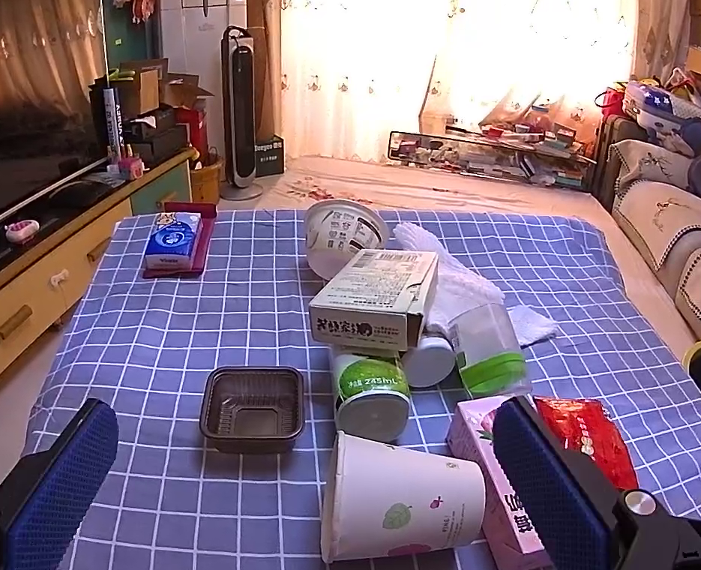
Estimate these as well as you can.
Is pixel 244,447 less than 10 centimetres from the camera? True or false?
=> False
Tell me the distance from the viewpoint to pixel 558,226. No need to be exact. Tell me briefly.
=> Close to 63 centimetres.
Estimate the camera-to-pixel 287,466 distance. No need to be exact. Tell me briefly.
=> It's roughly 30 centimetres from the lens.
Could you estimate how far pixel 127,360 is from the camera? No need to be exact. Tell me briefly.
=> Close to 37 centimetres.
